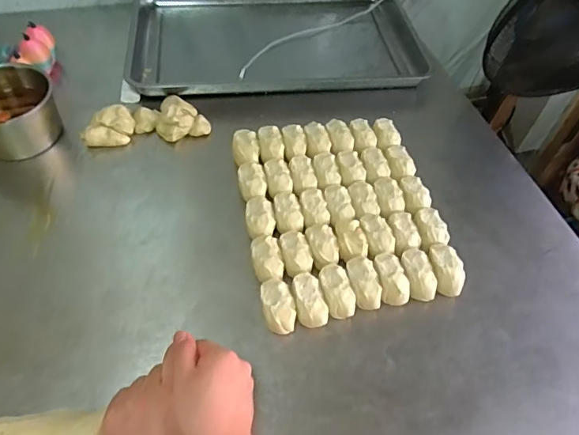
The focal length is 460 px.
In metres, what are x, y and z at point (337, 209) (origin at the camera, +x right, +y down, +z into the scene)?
(0.074, -0.013, 0.707)

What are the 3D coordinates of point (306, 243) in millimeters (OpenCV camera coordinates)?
(25, 38, 661)

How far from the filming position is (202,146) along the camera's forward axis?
0.835m

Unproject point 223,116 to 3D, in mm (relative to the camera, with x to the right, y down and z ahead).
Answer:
(-126, -193, 876)

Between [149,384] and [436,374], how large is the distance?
35.1 centimetres

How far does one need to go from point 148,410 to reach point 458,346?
39.8 centimetres

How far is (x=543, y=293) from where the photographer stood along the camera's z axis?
0.665 metres

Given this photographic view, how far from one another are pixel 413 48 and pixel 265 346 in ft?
2.371

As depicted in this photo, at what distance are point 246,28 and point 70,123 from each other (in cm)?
51.3

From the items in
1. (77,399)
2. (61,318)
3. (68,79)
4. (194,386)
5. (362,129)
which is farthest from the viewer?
(68,79)

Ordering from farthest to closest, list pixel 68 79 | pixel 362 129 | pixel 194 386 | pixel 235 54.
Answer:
pixel 235 54 → pixel 68 79 → pixel 362 129 → pixel 194 386

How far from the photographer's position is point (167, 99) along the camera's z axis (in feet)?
2.858

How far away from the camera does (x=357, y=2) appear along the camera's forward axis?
115.0 centimetres

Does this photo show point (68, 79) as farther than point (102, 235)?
Yes

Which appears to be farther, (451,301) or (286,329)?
(451,301)

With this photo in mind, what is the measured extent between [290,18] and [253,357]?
0.892 m

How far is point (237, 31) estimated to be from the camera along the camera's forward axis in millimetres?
1167

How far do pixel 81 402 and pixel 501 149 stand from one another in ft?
2.538

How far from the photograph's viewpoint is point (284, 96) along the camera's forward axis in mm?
916

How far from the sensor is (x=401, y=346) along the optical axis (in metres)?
0.607

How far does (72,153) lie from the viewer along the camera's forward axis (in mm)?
832

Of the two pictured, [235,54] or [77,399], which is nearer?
[77,399]

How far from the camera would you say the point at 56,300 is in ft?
2.117
